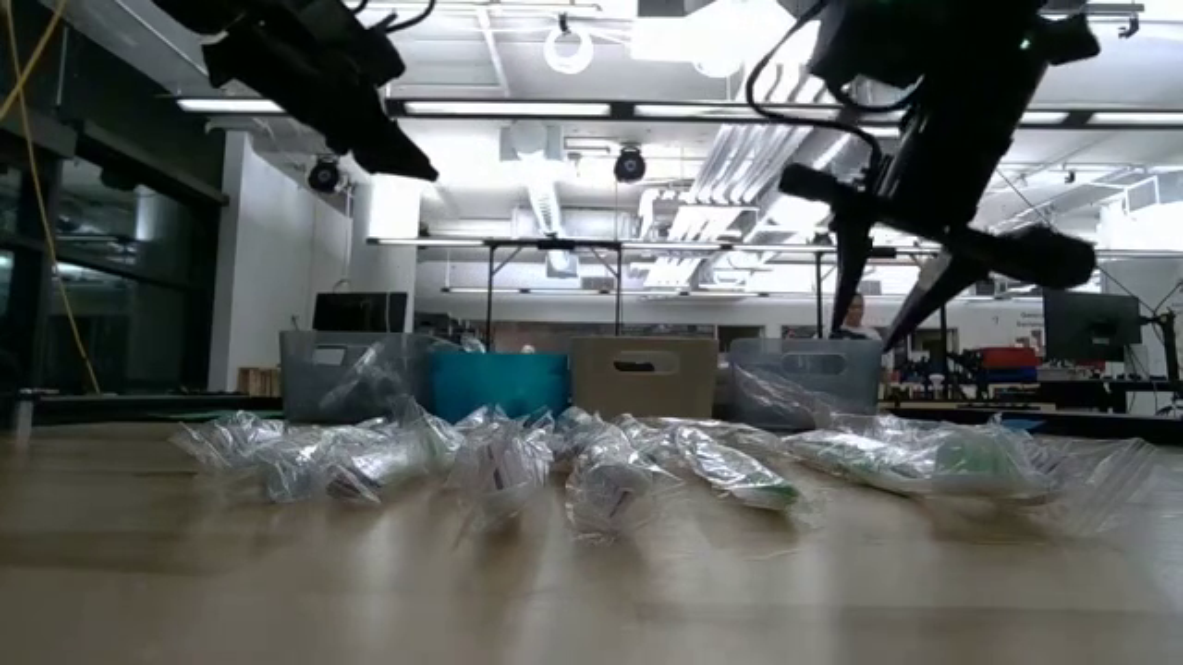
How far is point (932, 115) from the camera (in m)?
0.359
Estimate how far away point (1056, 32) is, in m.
0.341
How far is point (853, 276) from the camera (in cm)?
39.5
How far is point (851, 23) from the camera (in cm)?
34.5
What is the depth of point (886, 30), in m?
0.344
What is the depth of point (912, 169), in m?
0.373
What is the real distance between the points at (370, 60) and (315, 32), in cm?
8.0
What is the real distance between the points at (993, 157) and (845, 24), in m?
0.119
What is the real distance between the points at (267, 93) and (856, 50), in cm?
50.4
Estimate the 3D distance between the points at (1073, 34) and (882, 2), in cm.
11.3
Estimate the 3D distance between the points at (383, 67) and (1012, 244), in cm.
54.5
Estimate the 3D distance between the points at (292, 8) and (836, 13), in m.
0.506
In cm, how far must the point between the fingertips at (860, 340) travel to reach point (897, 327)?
2.6
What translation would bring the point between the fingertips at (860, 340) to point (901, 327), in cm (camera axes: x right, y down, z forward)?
1.7, -0.9, -2.1
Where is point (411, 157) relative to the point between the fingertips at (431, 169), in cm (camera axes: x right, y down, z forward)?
-1.1, -0.2, -3.0
